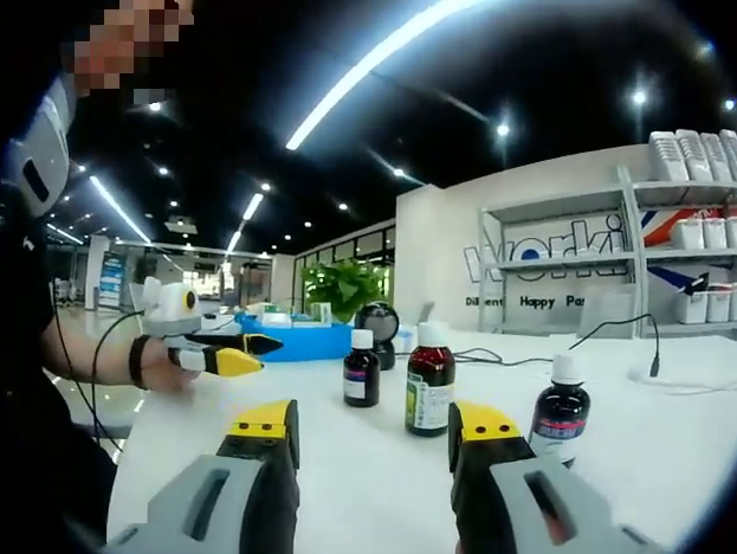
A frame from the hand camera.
Depth estimate for the point at [237, 271], please. Measure in m.
Approximately 6.03 m

Tell me how far into the scene the point at [538, 315] sits, measured from the camera. Measure in m.
Approximately 2.12 m

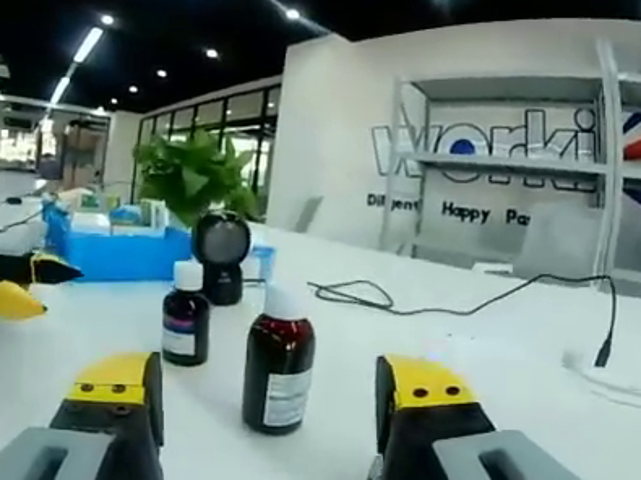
Depth estimate for the point at [315, 282], please. Measure in m.
Approximately 0.68 m

Tell me how far into the scene the point at [458, 117] sits, measured from the camera. Measure in m.
Approximately 2.50 m

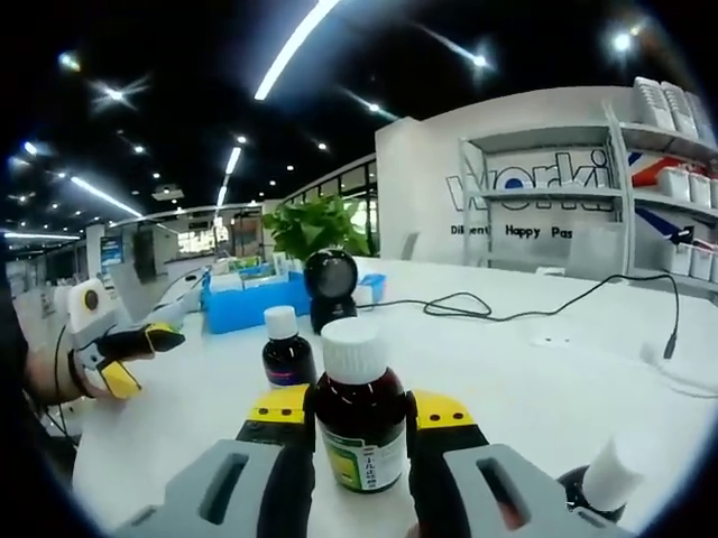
Depth estimate for the point at [503, 174], please. Measure in m.
Approximately 2.09 m

Tell me how far into the scene the point at [502, 289] sits, measured from the camera. Measure in m.
Approximately 0.56 m

